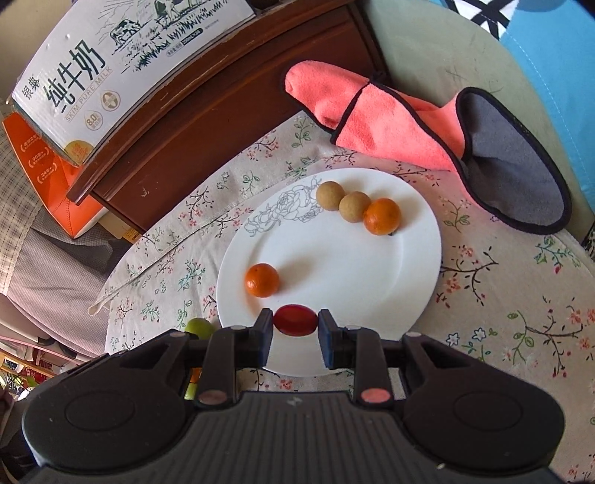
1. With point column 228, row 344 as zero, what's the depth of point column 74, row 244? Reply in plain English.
The depth offset of point column 74, row 244 relative to point column 228, row 344 is 382 millimetres.
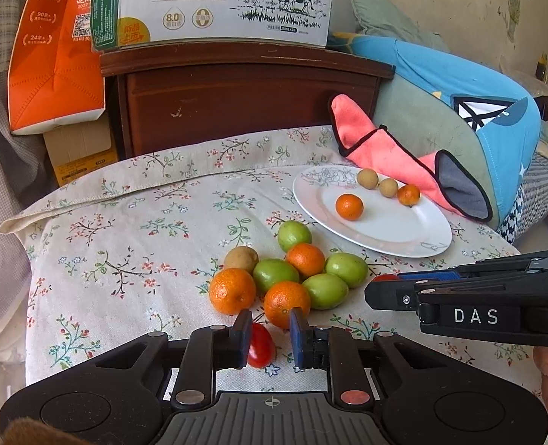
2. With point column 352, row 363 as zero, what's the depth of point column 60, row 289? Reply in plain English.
The depth offset of point column 60, row 289 relative to point column 352, row 363 is 116 millimetres.
